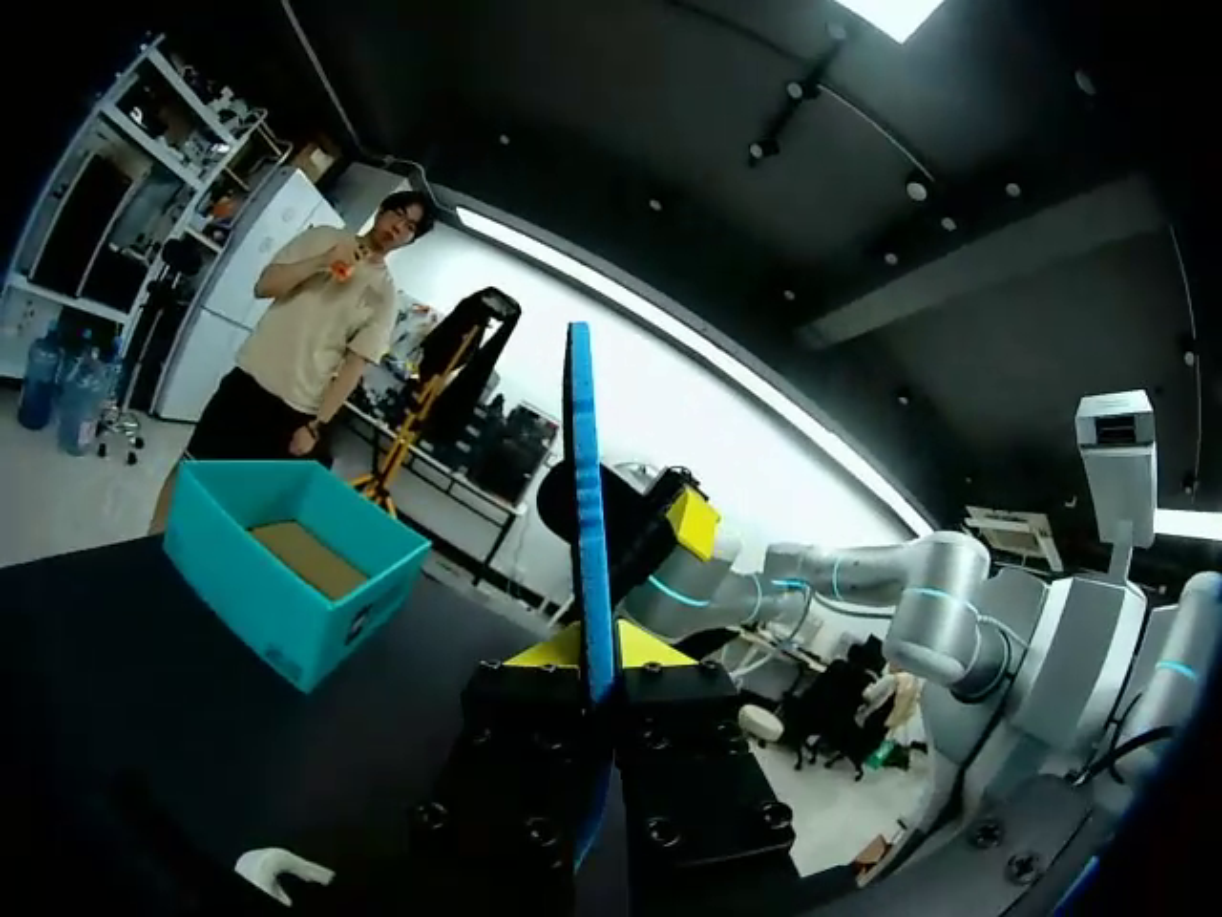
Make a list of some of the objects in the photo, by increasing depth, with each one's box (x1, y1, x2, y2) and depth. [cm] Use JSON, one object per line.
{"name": "brown cardboard piece", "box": [248, 522, 369, 602], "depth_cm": 56.1}
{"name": "yellow tripod", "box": [351, 329, 479, 516], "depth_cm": 236.6}
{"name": "black office chair", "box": [781, 644, 874, 770], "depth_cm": 249.3}

